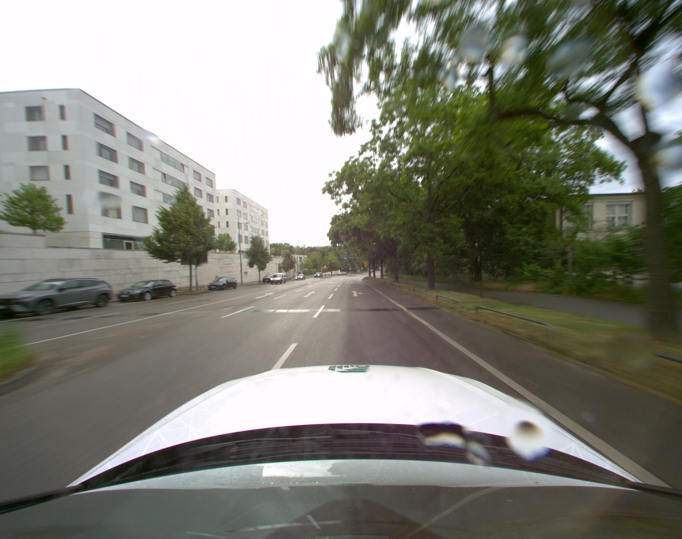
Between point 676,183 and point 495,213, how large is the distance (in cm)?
732

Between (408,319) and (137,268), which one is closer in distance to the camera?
(408,319)

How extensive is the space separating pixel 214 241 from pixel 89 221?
13290 mm

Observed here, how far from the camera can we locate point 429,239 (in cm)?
1566

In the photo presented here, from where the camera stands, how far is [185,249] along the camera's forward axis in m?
22.2

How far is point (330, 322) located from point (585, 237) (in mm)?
26109

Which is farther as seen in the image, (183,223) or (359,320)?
(183,223)

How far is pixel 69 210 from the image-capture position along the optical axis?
26.1 metres

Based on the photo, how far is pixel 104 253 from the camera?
2240 centimetres

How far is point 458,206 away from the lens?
16.3 m

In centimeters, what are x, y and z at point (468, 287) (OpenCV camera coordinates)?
(897, 142, 1864)

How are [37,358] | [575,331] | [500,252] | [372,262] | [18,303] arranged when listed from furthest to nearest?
[372,262], [500,252], [18,303], [575,331], [37,358]

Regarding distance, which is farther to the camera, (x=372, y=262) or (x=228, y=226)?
(x=228, y=226)

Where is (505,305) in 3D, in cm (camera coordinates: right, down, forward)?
(617, 143, 990)

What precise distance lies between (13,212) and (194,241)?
13945mm

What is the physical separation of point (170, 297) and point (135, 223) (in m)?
18.5

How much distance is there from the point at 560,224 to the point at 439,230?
13271mm

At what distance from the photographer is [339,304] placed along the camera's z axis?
1241cm

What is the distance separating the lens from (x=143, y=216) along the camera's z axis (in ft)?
109

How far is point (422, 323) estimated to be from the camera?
7373mm

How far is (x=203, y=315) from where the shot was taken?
9.78 meters

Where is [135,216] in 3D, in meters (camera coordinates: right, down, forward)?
(-26.41, -6.37, 32.10)

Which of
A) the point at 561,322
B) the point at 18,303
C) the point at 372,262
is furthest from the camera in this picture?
the point at 372,262
